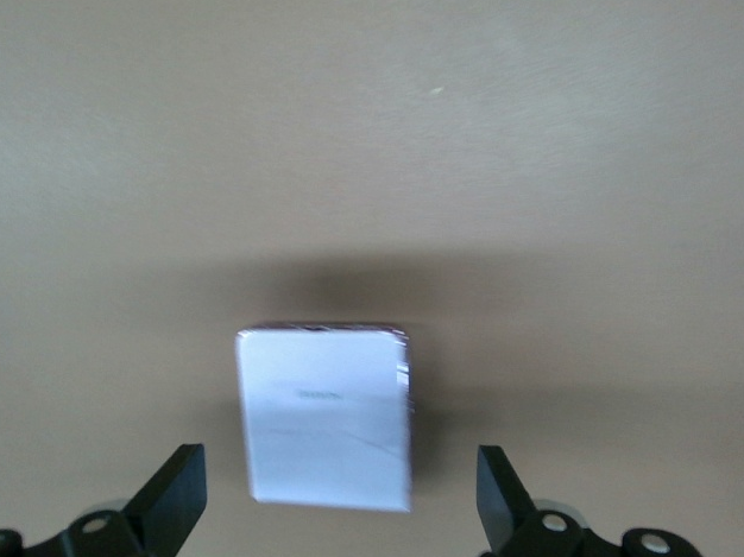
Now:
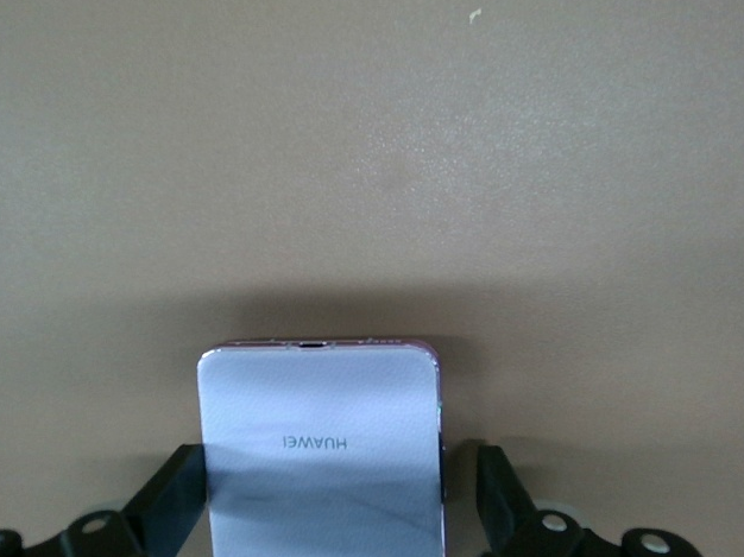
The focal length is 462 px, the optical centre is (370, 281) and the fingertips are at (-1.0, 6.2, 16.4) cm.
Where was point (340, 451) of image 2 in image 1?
[337, 402]
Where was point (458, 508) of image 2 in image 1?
[427, 427]
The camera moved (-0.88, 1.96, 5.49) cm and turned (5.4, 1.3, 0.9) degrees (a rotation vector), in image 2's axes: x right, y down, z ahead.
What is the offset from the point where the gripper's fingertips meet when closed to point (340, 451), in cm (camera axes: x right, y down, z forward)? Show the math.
In image 1: (337, 402)
Lens distortion: small, but the shift is too small to rely on once the turn is undone
Depth ~ 13.2 cm
Right of the camera = (x - centre x) * depth / focal length = (340 - 370) * 13.2 / 462 = -0.9 cm
Down from the camera = (y - centre y) * depth / focal length = (451 - 281) * 13.2 / 462 = 4.9 cm
From the fingertips = (right, down, depth) - fingertips = (-0.9, 4.9, 13.2) - (-1.0, 6.2, 16.4) = (0.1, -1.3, -3.2) cm
Between the fingers? maybe
